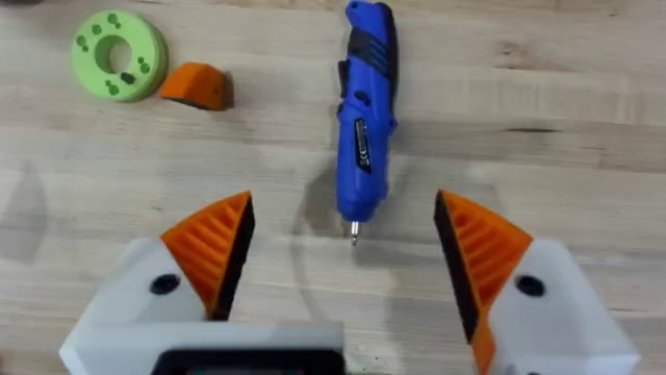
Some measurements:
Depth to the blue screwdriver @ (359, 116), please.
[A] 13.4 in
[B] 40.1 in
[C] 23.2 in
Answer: A
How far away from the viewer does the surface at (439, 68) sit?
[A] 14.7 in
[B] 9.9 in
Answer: A
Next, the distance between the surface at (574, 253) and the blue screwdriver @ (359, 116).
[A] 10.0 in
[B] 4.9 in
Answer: A
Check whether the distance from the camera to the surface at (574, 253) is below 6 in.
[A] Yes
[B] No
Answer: B
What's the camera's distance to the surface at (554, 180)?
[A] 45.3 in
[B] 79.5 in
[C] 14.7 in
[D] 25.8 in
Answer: C
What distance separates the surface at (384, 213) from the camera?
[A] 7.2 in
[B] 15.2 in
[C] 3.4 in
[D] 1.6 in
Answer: B
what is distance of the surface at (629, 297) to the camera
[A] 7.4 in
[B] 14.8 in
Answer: B
